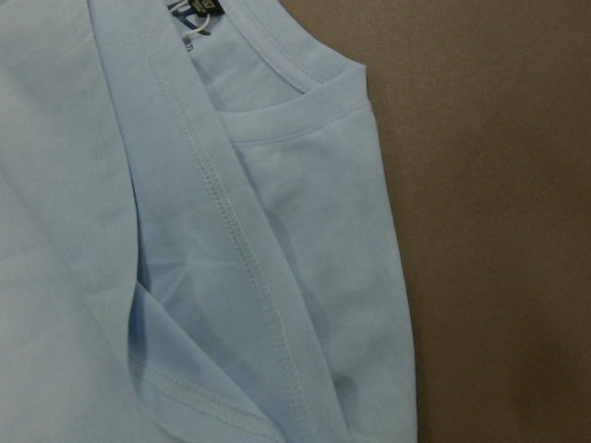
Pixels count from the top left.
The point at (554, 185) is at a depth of 17 cm.
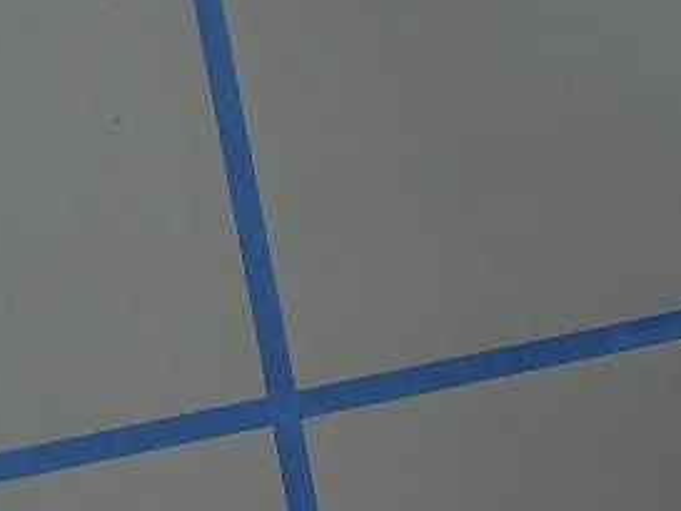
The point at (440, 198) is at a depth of 41 cm.
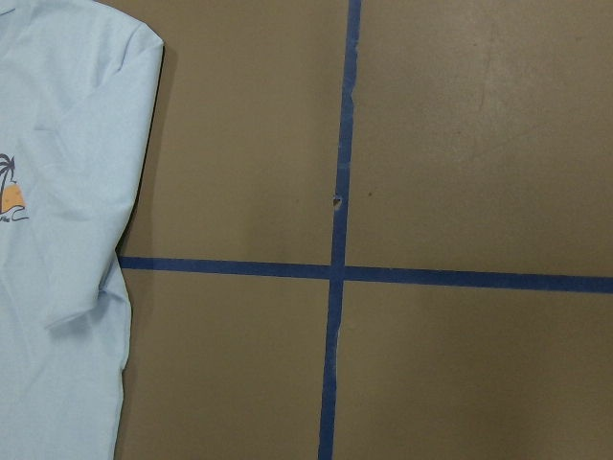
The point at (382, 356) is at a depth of 29 cm.
